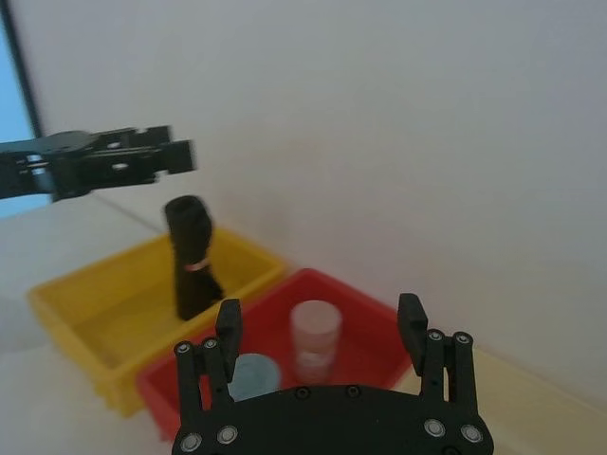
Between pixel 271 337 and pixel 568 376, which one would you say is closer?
pixel 568 376

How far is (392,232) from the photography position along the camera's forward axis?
399 mm

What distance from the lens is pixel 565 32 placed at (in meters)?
0.256

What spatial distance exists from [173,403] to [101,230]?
0.411 metres

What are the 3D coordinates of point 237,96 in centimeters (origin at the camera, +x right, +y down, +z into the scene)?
(-8.2, -16.0, 45.1)

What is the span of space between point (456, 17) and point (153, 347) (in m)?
0.386

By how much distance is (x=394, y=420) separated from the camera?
0.104m

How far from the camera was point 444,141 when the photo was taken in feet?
1.090

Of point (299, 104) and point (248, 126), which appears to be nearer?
point (299, 104)

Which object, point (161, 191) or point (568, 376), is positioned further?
point (161, 191)

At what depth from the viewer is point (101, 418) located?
1.172 ft

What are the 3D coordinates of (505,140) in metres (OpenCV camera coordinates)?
(0.164, -0.071, 0.304)

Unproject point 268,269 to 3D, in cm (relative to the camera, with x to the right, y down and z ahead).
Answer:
(-4.7, 5.5, 48.7)

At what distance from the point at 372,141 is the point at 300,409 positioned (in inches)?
12.09

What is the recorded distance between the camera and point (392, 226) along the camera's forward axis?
39.6 centimetres

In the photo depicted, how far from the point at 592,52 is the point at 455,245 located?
0.597 feet

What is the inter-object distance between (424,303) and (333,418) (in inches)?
12.80

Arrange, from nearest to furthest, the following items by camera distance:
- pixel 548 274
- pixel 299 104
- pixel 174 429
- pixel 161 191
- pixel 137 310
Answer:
pixel 174 429 → pixel 548 274 → pixel 299 104 → pixel 137 310 → pixel 161 191

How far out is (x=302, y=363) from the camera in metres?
0.386

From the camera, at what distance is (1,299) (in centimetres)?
48.9

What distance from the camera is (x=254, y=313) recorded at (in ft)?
1.344

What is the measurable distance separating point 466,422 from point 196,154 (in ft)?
1.642

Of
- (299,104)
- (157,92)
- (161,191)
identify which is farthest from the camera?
(161,191)
